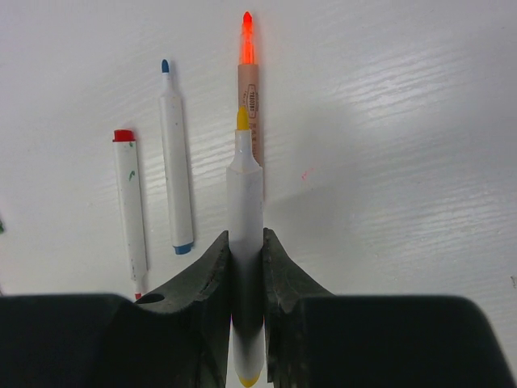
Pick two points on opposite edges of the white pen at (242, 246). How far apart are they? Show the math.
True span ~ 1.2 cm
Edges: (229, 247), (262, 246)
Span in pixels = sqrt((262 - 229)**2 + (247 - 246)**2) = 33 px
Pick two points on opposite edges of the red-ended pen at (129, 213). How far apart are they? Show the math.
True span ~ 1.3 cm
Edges: (121, 215), (142, 212)
Span in pixels = sqrt((142 - 121)**2 + (215 - 212)**2) = 21 px
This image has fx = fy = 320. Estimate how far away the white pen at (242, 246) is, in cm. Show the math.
Depth = focal length * true span / span in pixels = 320 * 1.2 / 33 = 11.6 cm
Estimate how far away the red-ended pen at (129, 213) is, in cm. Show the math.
Depth = focal length * true span / span in pixels = 320 * 1.3 / 21 = 19.8 cm
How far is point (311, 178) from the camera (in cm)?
17.7
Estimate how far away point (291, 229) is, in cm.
18.6
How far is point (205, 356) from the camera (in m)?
0.067
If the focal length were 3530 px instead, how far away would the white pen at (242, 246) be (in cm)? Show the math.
Depth = focal length * true span / span in pixels = 3530 * 1.2 / 33 = 128.4 cm
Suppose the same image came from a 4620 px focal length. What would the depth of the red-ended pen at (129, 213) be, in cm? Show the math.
Depth = focal length * true span / span in pixels = 4620 * 1.3 / 21 = 286.0 cm
